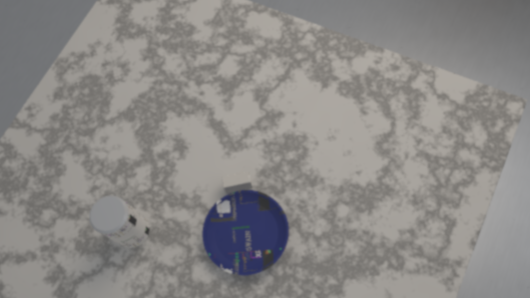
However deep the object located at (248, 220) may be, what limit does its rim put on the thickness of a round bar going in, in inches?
approximately 5.9 inches
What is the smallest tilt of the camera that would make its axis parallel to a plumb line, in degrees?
approximately 24 degrees
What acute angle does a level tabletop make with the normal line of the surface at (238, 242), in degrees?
approximately 90 degrees
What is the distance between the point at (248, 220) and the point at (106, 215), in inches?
approximately 9.9 inches
